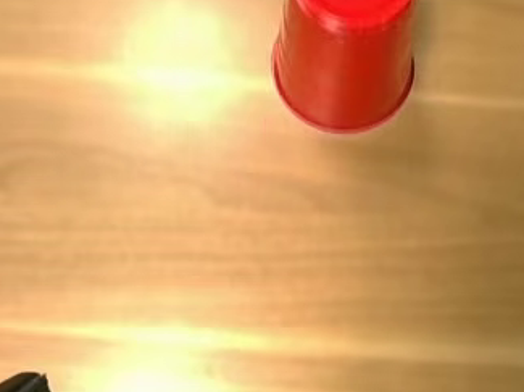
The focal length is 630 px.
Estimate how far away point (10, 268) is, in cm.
37.4
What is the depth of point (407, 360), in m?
0.38
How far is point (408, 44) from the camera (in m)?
0.35
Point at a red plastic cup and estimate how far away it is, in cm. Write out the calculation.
Location: (341, 57)
Opposite edges: (282, 22), (411, 27)
Apparent span = √((411 − 282)² + (27 − 22)²) = 129 px
Real span ≈ 6.8 cm
Depth = focal length × real span ÷ apparent span = 630 × 6.8 ÷ 129 = 33.2 cm
